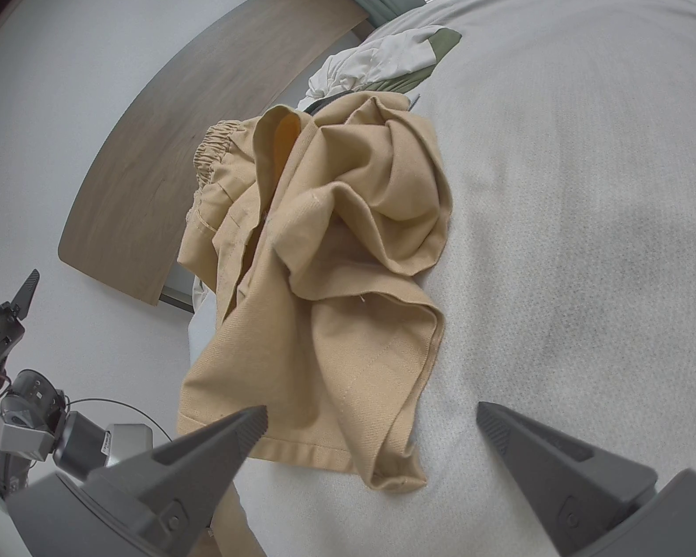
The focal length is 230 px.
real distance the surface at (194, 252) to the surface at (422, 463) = 20.8 cm
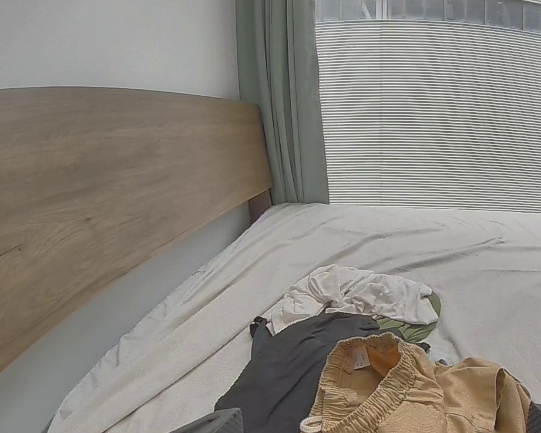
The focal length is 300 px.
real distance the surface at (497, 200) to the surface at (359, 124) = 79.9 cm
